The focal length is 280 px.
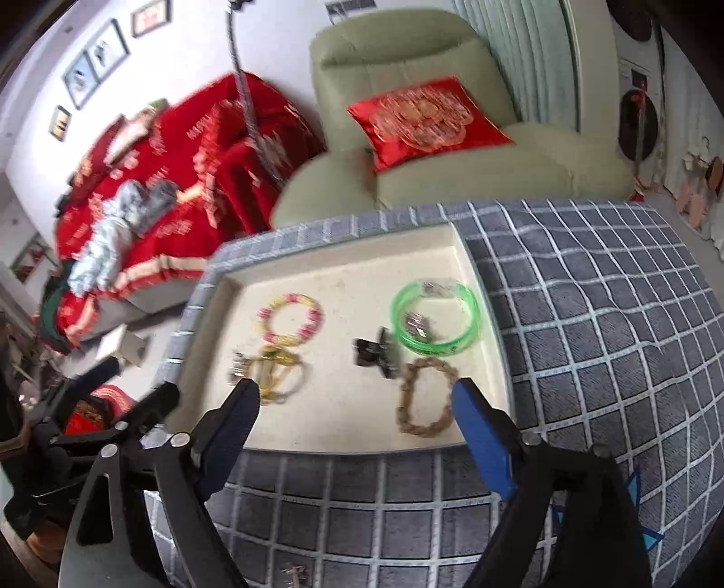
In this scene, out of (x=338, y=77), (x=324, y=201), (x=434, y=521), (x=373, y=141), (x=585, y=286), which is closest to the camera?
(x=434, y=521)

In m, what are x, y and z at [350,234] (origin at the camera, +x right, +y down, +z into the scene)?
(-0.005, -0.095, 0.348)

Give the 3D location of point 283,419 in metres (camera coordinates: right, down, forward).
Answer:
(-0.058, 0.091, 0.213)

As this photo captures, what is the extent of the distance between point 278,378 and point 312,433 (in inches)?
2.44

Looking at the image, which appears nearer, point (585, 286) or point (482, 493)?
point (482, 493)

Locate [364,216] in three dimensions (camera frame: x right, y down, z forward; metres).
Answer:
(0.013, -0.127, 0.366)

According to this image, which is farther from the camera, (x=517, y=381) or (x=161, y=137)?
(x=161, y=137)

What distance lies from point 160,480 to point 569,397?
0.784ft

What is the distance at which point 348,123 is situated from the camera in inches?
33.64

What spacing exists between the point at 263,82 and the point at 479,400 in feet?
5.24

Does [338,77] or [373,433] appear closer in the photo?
[373,433]

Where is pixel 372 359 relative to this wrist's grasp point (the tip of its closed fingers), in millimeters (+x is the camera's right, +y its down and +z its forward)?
(13, 3, 88)

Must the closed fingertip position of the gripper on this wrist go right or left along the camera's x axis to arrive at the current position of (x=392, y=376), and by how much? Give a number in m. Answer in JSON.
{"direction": "right", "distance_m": 0.029}

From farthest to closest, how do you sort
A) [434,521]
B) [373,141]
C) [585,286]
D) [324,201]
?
[373,141]
[324,201]
[585,286]
[434,521]

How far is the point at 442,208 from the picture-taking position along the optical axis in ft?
1.08

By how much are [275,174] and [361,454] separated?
2.599ft

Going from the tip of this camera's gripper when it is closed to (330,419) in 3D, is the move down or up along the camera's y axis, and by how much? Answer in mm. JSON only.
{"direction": "down", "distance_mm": 49}

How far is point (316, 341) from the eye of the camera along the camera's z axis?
25.3cm

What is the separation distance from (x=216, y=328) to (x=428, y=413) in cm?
25.3

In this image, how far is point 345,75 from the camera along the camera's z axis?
0.78 meters

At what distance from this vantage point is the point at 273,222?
0.61 m

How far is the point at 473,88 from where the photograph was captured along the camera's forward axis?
72.1cm

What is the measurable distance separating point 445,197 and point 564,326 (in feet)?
1.36

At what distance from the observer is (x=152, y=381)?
1.09m

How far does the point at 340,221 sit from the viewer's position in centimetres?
37.3

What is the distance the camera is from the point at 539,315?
0.20m

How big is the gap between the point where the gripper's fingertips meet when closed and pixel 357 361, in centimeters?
9.4
